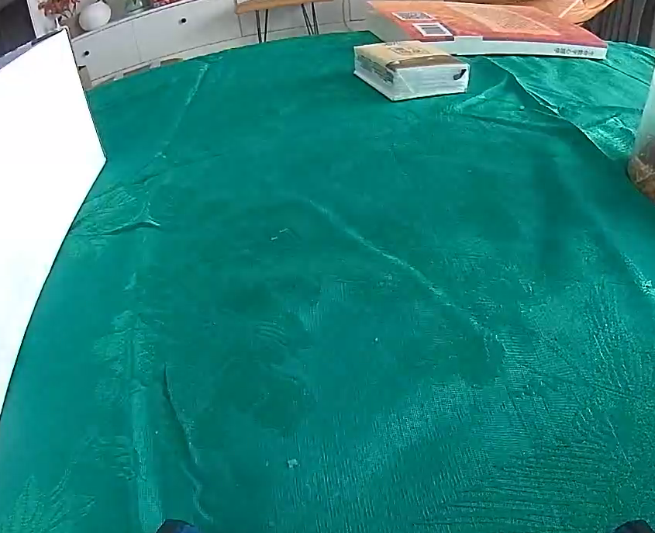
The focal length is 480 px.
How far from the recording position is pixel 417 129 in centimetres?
26.2

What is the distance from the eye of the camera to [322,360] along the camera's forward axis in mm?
143

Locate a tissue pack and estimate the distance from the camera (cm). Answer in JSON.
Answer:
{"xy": [412, 68], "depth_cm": 29.3}

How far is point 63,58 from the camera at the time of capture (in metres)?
0.218

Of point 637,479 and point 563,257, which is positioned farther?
point 563,257

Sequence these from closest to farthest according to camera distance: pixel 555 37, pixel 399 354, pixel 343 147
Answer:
pixel 399 354 < pixel 343 147 < pixel 555 37

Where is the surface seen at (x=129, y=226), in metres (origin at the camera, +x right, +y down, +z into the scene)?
(-0.097, -0.024, 0.221)

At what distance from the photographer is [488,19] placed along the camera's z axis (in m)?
0.410

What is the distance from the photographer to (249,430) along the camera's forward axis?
0.417 feet

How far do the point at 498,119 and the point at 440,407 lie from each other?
20.8cm

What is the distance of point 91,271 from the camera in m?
0.199

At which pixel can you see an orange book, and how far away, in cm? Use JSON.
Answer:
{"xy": [482, 25], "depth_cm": 38.8}

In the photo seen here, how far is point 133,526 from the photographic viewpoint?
4.27 inches

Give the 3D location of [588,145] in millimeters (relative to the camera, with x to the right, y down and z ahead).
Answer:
(145, -78, 243)

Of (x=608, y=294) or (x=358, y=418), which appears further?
(x=608, y=294)

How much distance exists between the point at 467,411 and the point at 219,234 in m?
0.127

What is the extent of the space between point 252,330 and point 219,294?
24mm

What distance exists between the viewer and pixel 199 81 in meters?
0.394

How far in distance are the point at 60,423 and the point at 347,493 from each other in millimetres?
102
